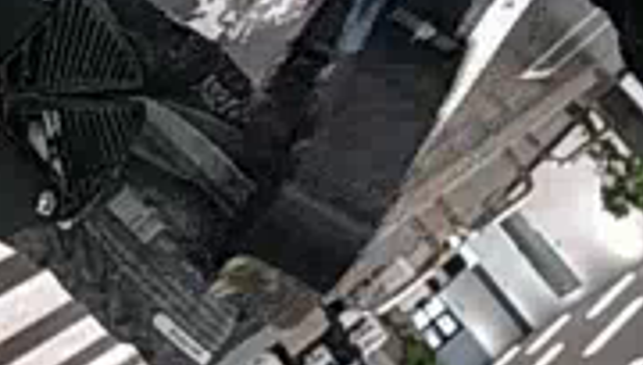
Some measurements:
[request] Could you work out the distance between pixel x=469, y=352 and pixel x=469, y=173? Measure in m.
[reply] Close to 1.990 m.
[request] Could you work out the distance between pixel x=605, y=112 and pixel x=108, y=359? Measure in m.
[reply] Close to 5.633 m.
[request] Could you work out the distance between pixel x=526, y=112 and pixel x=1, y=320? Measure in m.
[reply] Close to 5.314 m.
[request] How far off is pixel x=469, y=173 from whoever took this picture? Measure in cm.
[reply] Maybe 745.9 cm.
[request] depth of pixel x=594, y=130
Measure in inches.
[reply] About 321.6 in.
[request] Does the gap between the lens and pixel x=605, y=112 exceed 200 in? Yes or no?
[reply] yes
